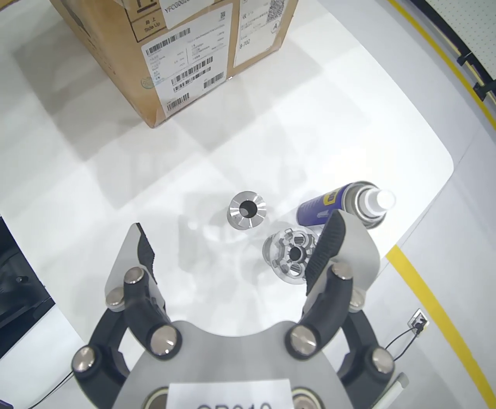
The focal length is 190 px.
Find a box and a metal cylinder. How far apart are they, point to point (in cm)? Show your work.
Box: at (166, 53), depth: about 16.2 cm
Metal cylinder: at (247, 210), depth: about 19.7 cm
Difference in the image plane: about 16.5 cm
Depth difference = 19.7 - 16.2 = 3.5 cm
Straight-line distance = sqrt(difference in the image plane^2 + depth difference^2) = sqrt(16.5^2 + 3.5^2) = 16.9 cm
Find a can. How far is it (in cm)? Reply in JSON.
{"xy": [314, 212], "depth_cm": 19.9}
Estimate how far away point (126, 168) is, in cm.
23.0
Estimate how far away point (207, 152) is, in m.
0.243
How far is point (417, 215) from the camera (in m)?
0.266
